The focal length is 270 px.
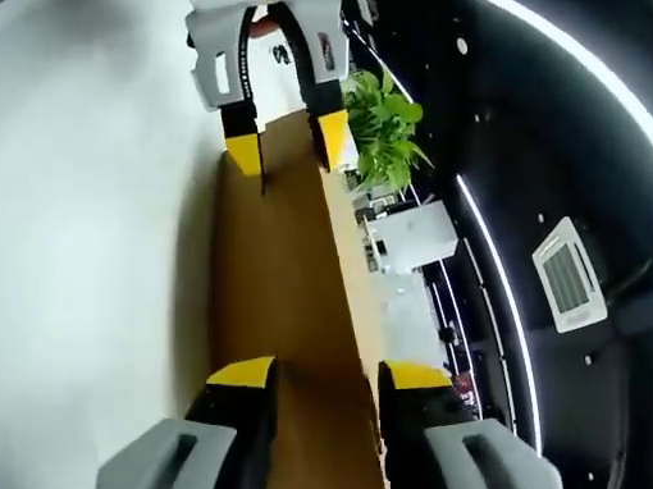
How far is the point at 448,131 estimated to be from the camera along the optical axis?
11.991ft

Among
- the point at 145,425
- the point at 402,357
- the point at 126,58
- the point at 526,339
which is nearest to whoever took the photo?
the point at 145,425

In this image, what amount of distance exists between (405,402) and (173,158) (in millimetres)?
204

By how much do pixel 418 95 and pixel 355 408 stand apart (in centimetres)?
512.3

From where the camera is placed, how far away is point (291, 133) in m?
0.202

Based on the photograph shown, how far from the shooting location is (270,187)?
7.42 inches

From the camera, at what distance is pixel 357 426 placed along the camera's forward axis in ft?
0.299

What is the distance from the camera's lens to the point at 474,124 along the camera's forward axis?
292.0 centimetres

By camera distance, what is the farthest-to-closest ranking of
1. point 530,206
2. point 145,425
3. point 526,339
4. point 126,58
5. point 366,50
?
point 366,50 > point 526,339 > point 530,206 > point 126,58 > point 145,425

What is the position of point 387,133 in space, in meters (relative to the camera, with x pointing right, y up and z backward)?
(0.166, 0.298, -0.676)

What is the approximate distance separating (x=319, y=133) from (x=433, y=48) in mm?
4245

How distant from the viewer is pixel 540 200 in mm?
2119

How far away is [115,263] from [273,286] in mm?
85

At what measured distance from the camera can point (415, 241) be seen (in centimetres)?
526.5

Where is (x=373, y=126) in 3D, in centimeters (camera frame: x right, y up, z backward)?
(12.4, 31.0, -65.5)

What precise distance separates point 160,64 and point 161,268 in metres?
0.179

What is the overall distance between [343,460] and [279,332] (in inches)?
2.69

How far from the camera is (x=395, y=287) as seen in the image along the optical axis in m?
1.161

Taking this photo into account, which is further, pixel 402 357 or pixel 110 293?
pixel 402 357

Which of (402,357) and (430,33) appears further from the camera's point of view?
(430,33)

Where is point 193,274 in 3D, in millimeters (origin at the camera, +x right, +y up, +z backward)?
(-88, -20, -164)

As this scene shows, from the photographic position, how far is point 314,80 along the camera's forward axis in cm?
15.3

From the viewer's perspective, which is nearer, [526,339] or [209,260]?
[209,260]
